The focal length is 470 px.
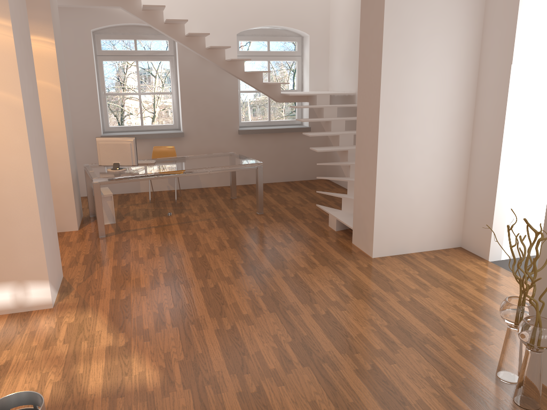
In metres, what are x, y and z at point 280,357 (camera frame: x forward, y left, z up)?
(3.32, -0.05, -1.07)

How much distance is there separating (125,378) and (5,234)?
165 cm

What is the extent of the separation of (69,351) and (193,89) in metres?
5.44

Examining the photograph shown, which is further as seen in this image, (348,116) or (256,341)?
(348,116)

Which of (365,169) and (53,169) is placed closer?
(365,169)

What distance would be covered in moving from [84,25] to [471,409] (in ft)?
23.7

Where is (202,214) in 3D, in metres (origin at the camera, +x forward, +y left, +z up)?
(6.80, 1.02, -0.13)

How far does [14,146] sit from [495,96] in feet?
14.4

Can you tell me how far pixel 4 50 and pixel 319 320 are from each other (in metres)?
3.15

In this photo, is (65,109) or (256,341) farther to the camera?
(65,109)

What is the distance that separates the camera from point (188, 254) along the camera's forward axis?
5271 mm

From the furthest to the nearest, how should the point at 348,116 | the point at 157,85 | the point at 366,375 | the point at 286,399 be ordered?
the point at 157,85
the point at 348,116
the point at 366,375
the point at 286,399

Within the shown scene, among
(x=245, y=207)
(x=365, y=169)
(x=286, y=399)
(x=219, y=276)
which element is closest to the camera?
(x=286, y=399)

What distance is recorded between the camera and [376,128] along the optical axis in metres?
4.78

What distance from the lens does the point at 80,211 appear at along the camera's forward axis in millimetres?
6529

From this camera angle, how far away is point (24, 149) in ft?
12.1

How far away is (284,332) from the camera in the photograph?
3646 mm

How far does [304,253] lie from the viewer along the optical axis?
17.3 feet

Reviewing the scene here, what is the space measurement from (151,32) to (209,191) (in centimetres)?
282

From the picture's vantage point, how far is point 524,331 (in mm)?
2675

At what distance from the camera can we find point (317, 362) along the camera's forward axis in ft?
10.7

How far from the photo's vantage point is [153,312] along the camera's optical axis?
3984 mm

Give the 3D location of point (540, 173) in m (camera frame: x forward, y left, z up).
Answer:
(4.90, -2.76, 0.33)
